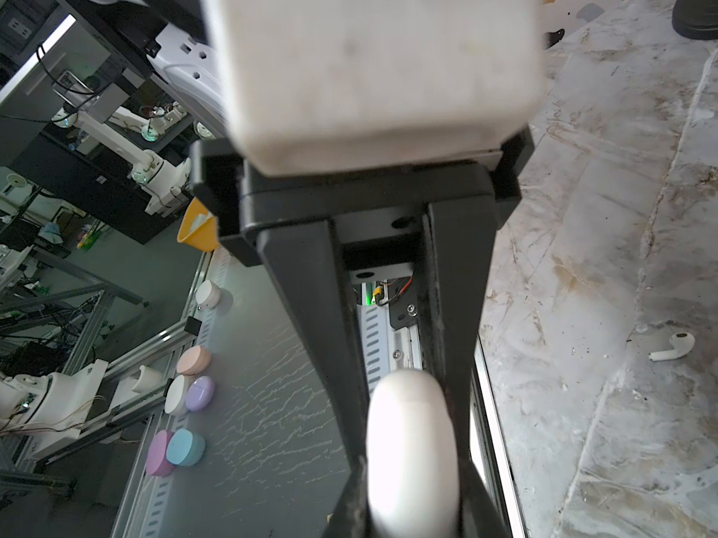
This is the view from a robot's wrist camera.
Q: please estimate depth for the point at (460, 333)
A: 4.0 inches
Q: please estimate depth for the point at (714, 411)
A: 8.6 inches
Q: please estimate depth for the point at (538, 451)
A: 11.0 inches
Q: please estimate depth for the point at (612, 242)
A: 12.6 inches
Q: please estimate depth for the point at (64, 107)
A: 30.7 inches
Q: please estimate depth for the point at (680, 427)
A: 9.0 inches
